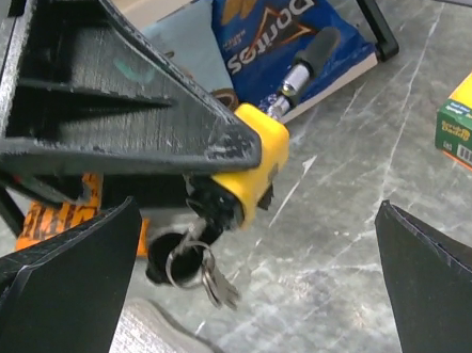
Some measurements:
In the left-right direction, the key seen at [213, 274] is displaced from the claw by 18 mm left.
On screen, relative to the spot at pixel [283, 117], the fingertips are lower.
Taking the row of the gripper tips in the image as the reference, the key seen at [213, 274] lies below it.
